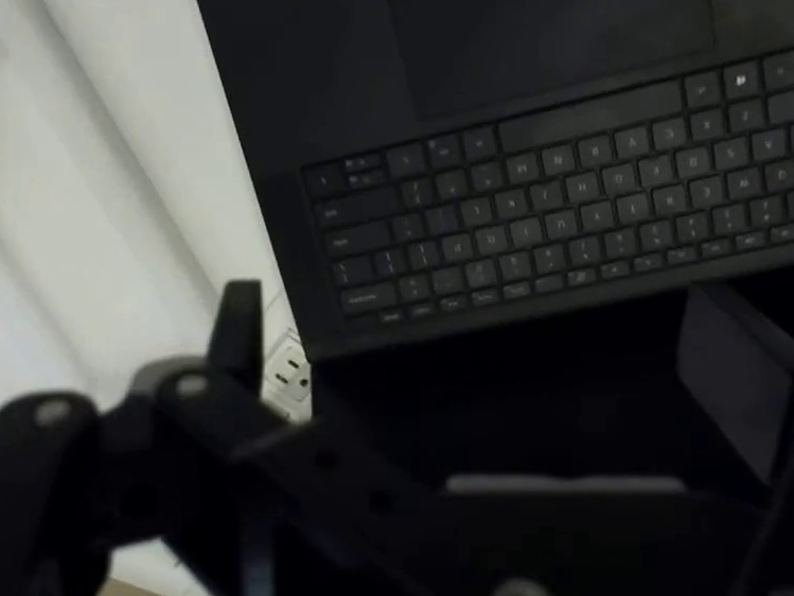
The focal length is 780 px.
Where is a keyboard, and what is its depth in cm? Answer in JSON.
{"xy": [697, 168], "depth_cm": 40.6}
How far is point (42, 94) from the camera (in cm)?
41.3
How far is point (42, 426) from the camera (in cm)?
10.3
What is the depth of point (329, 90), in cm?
40.8
